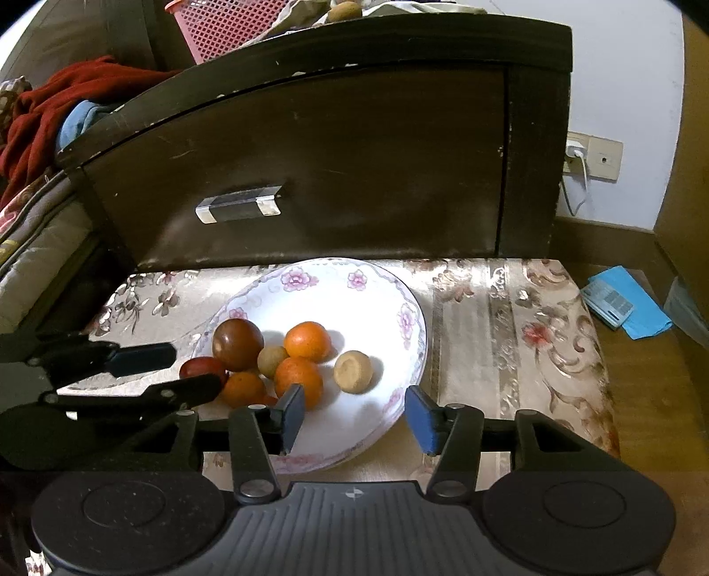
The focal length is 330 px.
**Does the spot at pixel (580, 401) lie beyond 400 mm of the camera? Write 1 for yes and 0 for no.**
0

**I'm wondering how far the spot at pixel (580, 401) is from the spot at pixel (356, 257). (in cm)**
Best guess: 22.8 cm.

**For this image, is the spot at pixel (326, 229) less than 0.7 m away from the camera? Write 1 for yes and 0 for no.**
1

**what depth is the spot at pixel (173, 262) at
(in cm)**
It's 36.7 cm away.

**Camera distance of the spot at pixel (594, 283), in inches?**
23.1 in or so.

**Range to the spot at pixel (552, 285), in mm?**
247 mm from the camera.

